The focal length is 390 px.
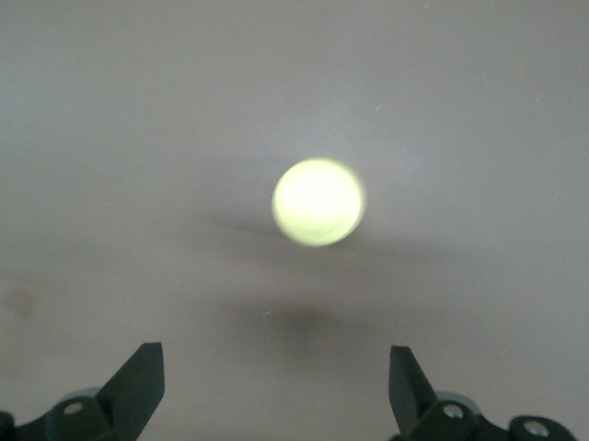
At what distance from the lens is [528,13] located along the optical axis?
0.306 m

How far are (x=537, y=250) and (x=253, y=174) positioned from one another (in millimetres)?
250

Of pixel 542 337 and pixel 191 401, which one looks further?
pixel 191 401

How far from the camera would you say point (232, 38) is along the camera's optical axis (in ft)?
1.085

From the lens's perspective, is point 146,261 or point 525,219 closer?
point 525,219

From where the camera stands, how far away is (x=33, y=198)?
0.358 m

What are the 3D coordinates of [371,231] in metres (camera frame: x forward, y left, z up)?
(0.330, -0.066, -0.009)

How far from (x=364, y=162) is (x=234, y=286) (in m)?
0.157

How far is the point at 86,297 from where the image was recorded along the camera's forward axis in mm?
359

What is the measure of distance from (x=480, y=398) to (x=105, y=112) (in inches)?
16.36

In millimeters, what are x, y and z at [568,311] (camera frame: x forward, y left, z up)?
(317, -232, -77)

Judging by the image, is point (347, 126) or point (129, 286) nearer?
point (347, 126)

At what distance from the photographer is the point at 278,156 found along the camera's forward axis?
33.4cm

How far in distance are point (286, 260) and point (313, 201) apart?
10.3 cm

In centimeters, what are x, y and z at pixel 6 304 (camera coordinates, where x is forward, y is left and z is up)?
(36.7, 27.0, -7.8)

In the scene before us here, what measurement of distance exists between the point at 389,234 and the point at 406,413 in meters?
0.216

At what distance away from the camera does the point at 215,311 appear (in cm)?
34.8

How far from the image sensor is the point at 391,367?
0.473 feet

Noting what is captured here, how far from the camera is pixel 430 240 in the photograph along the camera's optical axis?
0.325 meters

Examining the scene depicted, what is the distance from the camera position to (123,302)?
356 mm

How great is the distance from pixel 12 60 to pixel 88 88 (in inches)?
2.97
